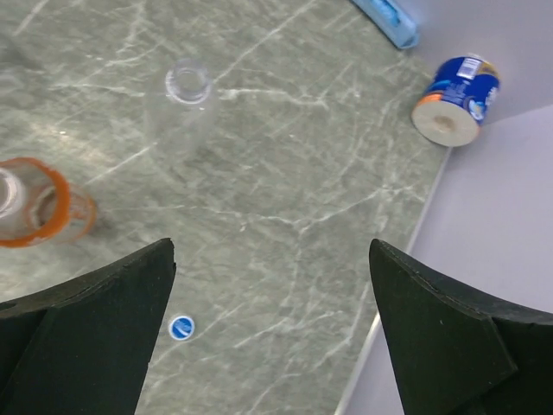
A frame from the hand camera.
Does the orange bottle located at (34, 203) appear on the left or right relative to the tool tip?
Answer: left
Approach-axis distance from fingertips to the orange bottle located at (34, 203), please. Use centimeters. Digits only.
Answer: 5.3
